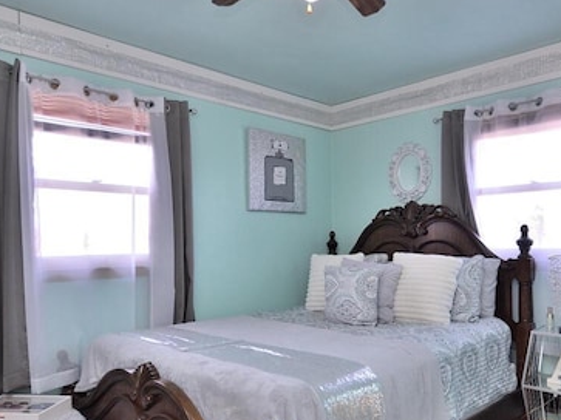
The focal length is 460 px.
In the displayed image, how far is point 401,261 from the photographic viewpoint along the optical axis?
10.7ft

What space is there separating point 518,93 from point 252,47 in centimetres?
191

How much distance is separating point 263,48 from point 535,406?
292 centimetres

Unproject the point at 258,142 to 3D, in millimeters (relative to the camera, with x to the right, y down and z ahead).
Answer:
(-172, -551, 3902)

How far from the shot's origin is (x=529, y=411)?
2.69 metres

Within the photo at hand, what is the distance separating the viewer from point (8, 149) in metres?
2.63

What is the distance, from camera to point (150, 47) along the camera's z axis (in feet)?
10.6

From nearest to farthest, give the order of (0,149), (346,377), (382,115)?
(346,377) → (0,149) → (382,115)

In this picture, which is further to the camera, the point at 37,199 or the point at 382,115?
the point at 382,115

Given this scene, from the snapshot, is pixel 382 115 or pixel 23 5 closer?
pixel 23 5

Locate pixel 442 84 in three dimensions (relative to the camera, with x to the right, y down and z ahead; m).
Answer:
(1.29, -0.99, 3.66)

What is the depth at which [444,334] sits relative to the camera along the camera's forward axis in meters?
2.54

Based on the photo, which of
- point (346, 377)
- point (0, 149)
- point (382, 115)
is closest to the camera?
point (346, 377)

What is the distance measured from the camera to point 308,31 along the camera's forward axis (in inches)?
115

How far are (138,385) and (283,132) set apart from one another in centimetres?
266

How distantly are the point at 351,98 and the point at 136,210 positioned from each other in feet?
7.40

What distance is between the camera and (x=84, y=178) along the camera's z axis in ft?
9.52

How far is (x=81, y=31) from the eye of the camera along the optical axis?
2.98 meters

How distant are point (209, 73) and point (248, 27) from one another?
0.83 meters

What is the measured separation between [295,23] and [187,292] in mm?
1896

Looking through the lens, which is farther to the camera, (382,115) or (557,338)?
(382,115)

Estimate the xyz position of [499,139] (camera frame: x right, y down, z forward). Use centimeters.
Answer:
(157, -50, 327)

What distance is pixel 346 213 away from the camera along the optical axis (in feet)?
14.3
